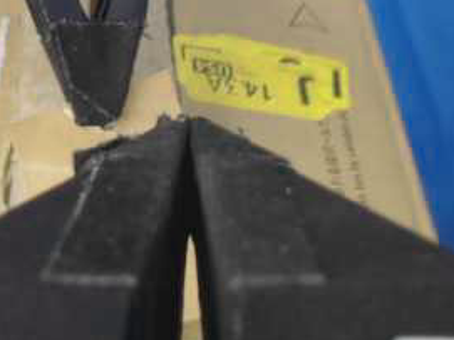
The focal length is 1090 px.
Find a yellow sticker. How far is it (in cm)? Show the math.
Pixel: (225, 69)
Endpoints: (174, 61), (349, 90)
Size in the image = √((349 - 174)² + (90 - 61)²) = 177 px
Actual size ≈ 6.1 cm
Distance = focal length · actual size / size in the image = 1090 · 6.1 / 177 = 37.6 cm
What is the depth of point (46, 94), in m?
0.348
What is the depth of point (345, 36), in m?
0.390
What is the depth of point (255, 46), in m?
0.372
